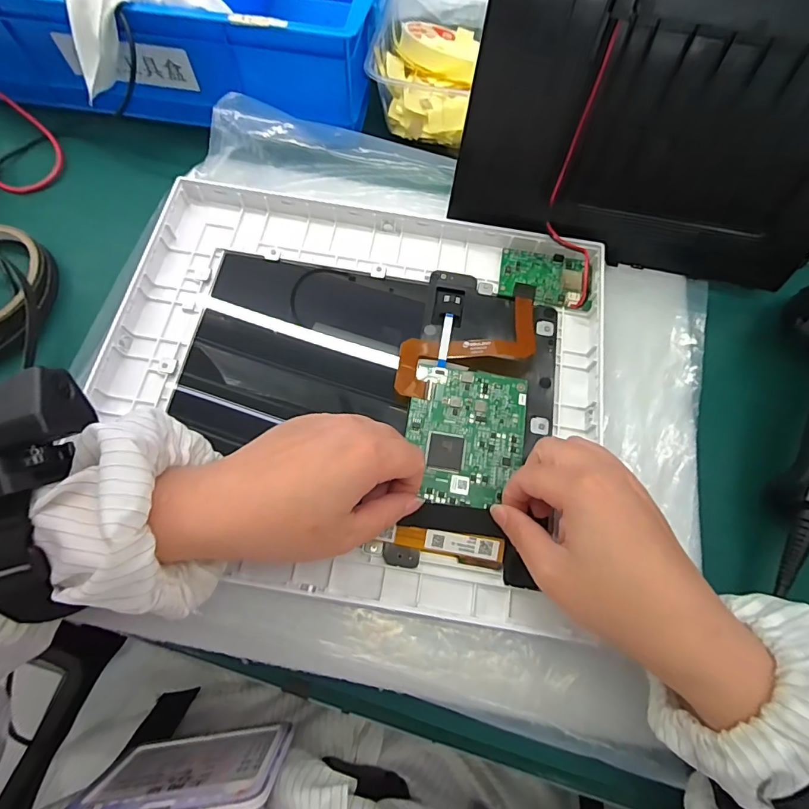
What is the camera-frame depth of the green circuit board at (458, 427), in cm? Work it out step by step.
Edge pixels: (460, 366), (460, 506)
Physical span parallel to the image plane ≈ 8.3 cm
Span in pixels = 506 - 366 = 140 px
Focal length ≈ 460 px
Distance from the camera = focal length · physical span / span in pixels = 460 · 8.3 / 140 = 27.3 cm
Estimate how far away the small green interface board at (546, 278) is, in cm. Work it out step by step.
Edge pixels: (499, 272), (582, 283)
Physical span parallel to the image plane ≈ 5.8 cm
Span in pixels = √((582 - 499)² + (283 - 272)²) = 84 px
Distance from the camera = focal length · physical span / span in pixels = 460 · 5.8 / 84 = 31.8 cm
